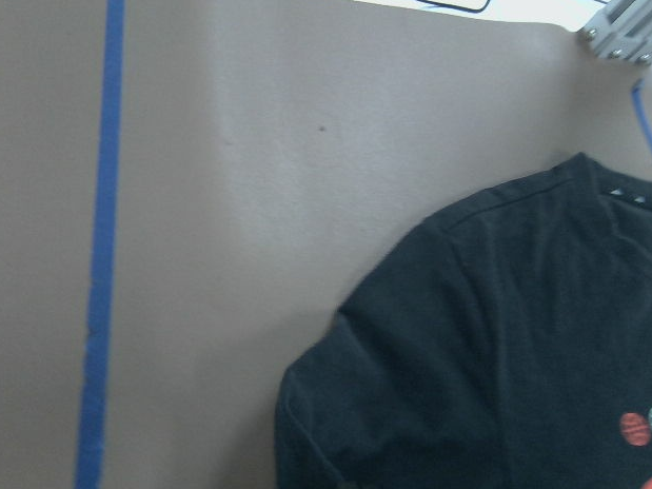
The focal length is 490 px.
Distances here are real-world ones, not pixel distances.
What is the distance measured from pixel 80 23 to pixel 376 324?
9.67 inches

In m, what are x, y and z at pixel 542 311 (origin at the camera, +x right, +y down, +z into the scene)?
(0.130, 0.040, 0.294)

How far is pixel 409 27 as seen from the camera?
1.216 feet

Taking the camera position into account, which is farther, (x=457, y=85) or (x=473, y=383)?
(x=457, y=85)

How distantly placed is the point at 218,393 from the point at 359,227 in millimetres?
122

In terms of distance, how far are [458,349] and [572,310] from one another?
0.087 m

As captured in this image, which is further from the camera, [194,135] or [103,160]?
[194,135]

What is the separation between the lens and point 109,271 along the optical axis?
9.28 inches

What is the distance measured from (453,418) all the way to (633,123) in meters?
0.305

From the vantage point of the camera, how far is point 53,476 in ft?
0.645

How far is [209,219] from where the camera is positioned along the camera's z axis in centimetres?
26.1

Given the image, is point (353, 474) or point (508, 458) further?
point (508, 458)

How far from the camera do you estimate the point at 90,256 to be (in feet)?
0.775

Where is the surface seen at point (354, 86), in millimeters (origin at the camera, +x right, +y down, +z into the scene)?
(19, -106, 331)

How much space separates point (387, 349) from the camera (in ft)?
0.845

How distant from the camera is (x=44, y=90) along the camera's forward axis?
26.5cm

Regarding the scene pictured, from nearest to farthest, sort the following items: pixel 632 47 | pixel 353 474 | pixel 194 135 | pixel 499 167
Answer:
pixel 353 474, pixel 194 135, pixel 499 167, pixel 632 47

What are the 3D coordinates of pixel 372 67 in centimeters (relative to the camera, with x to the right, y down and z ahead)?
(3.2, -12.3, 34.3)

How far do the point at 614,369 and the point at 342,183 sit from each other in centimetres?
19.6

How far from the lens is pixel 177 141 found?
0.903 ft

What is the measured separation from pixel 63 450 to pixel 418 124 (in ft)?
0.897

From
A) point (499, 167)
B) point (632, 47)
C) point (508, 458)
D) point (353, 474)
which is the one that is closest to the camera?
point (353, 474)

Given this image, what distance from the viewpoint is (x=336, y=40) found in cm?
34.4
